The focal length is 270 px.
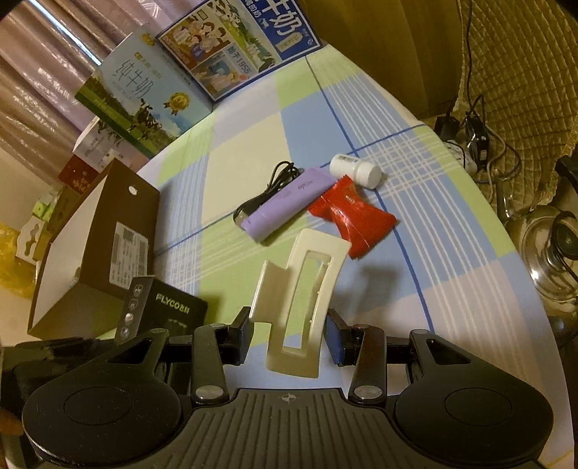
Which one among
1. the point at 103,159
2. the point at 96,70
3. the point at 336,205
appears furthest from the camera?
the point at 103,159

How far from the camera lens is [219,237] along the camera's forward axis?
0.337 meters

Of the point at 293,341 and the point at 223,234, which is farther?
the point at 223,234

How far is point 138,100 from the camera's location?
0.456m

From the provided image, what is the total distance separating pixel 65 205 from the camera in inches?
42.36

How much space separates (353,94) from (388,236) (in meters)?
0.242

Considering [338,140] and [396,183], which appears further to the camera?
[338,140]

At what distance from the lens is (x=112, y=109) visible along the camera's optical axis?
17.72 inches

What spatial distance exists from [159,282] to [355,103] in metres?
0.332

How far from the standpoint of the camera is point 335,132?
32.2cm

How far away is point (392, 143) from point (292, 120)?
0.169 metres

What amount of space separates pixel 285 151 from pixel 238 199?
9.1 cm

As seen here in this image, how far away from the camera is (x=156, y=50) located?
0.385m

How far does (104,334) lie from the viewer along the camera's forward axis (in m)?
0.381

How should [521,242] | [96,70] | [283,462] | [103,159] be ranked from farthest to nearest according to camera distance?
[103,159] → [96,70] → [521,242] → [283,462]

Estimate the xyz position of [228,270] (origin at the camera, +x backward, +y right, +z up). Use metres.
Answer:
(-0.304, -0.068, -0.025)

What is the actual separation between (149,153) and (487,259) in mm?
691

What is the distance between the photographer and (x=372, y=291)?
8.48 inches

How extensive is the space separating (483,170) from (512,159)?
0.109 m

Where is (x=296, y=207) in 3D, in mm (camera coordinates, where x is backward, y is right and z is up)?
(-280, 8, 42)

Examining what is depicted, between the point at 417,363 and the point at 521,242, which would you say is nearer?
the point at 417,363

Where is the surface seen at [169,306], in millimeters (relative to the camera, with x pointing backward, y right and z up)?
(-248, -118, -58)

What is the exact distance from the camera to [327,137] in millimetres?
324
